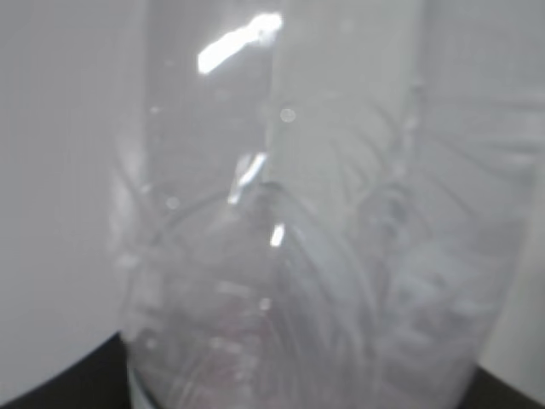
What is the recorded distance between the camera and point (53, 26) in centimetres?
29.5

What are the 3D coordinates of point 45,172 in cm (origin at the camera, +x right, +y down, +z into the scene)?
(-15.6, -1.2, 29.0)

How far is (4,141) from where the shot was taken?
0.29 m

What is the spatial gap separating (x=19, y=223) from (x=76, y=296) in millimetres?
63

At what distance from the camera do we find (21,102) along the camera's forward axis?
289mm

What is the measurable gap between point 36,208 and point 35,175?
0.02 m

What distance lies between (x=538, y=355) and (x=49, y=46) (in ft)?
1.19

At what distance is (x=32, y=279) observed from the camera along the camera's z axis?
0.29 m

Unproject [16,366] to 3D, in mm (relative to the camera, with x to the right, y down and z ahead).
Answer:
(-170, 117, 280)

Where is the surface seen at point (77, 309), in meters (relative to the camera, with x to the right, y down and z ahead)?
(-0.133, 0.081, 0.288)

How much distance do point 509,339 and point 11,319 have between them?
318mm

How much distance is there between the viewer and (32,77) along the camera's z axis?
292mm

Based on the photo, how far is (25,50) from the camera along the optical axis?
0.954ft

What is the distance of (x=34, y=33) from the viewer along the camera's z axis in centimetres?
29.2

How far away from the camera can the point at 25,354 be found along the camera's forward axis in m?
0.28

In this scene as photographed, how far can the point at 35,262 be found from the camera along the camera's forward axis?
0.29 meters
